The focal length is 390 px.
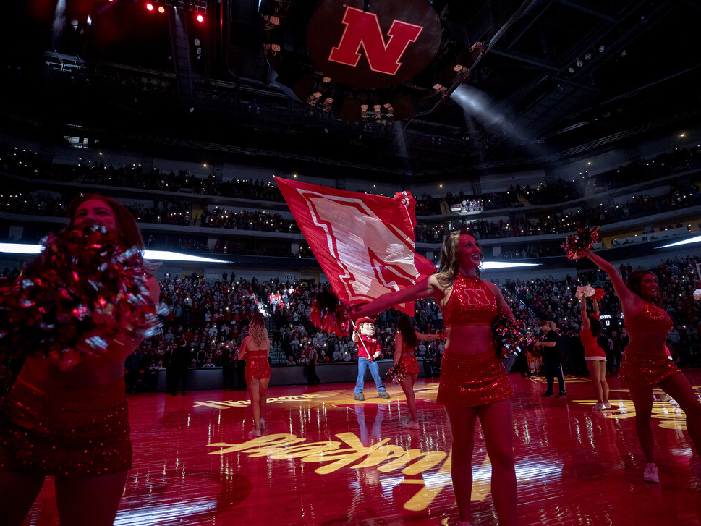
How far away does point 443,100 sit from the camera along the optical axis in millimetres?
15071

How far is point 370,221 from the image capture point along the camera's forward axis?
228 inches

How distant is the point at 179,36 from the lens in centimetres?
1477

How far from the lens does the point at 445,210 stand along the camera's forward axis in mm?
30293

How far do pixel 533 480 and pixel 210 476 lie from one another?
3244mm

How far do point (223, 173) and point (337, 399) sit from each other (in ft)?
75.2

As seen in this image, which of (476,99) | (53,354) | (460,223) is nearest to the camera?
(53,354)

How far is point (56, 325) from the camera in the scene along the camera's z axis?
57.5 inches

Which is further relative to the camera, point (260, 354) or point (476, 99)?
point (476, 99)

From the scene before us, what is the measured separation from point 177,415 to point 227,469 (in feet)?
15.9

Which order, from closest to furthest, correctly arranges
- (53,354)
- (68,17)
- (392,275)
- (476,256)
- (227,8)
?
(53,354), (476,256), (392,275), (227,8), (68,17)

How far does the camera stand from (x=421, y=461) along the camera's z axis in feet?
14.2

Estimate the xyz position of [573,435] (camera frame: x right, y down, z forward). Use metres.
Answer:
(3.05, 2.36, 5.22)

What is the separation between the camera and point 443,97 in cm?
1405

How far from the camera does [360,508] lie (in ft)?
10.1

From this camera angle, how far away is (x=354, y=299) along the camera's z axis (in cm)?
497

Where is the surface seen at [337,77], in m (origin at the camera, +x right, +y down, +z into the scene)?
(-0.35, -5.21, 10.92)

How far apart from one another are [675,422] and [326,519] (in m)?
5.93

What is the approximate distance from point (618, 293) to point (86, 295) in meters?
4.29

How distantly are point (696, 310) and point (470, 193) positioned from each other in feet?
58.6

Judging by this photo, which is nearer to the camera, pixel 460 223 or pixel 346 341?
pixel 346 341

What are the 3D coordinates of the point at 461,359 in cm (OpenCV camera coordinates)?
(74, 64, 255)

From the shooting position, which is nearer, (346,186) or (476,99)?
(476,99)
